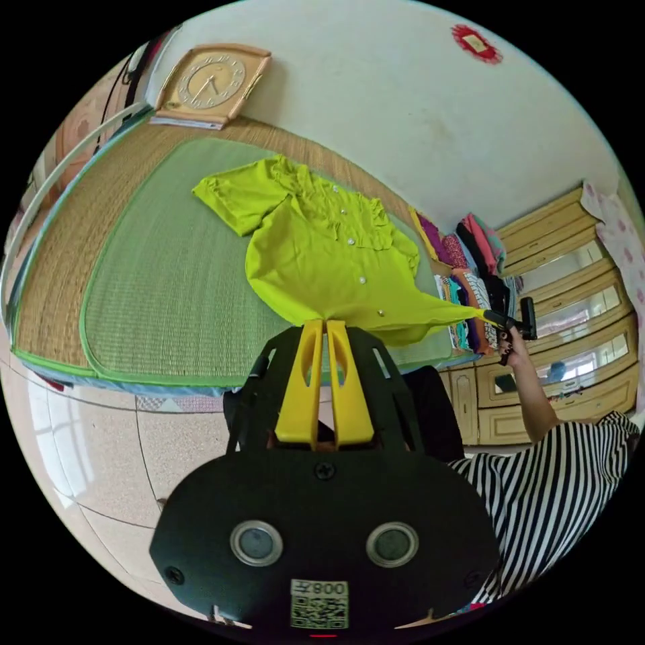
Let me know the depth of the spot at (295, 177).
approx. 502 millimetres
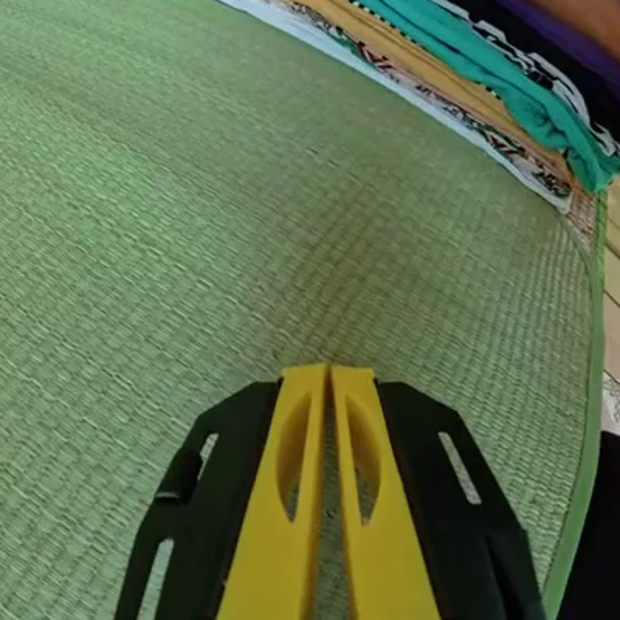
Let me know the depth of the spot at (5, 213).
approx. 142 millimetres
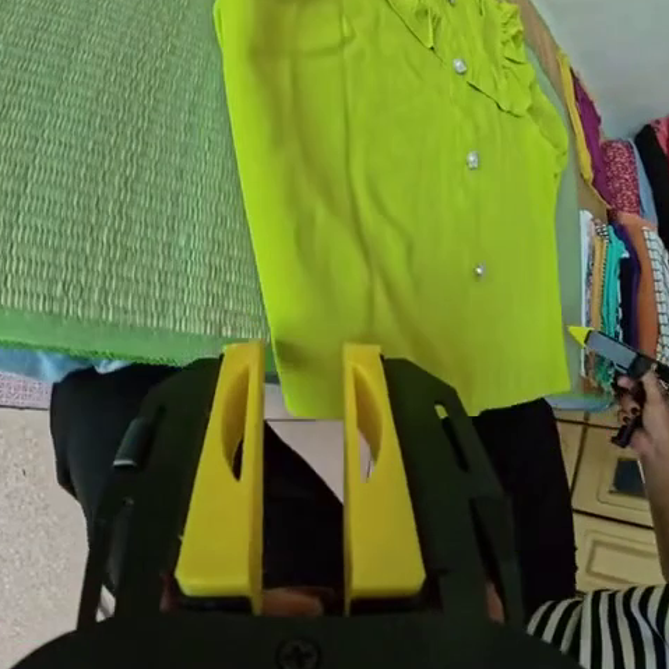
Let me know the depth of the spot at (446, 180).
approx. 405 millimetres
